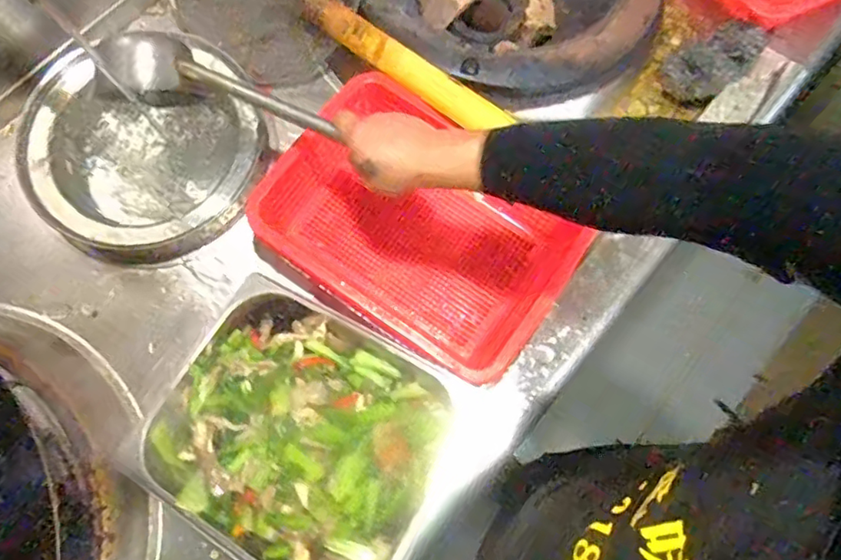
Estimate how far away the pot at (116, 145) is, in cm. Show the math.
Edge pixels: (16, 130), (244, 204)
Physical size: about 31.2 cm
Size in the image = sqrt((244 - 16)^2 + (204 - 130)^2) = 240 px
Focal length: about 590 px
Distance = focal length * physical size / size in the image = 590 * 31.2 / 240 = 76.7 cm
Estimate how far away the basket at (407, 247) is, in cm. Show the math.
Edge pixels: (297, 139), (543, 323)
Physical size: about 37.8 cm
Size in the image = sqrt((543 - 297)^2 + (323 - 139)^2) = 307 px
Distance = focal length * physical size / size in the image = 590 * 37.8 / 307 = 72.6 cm
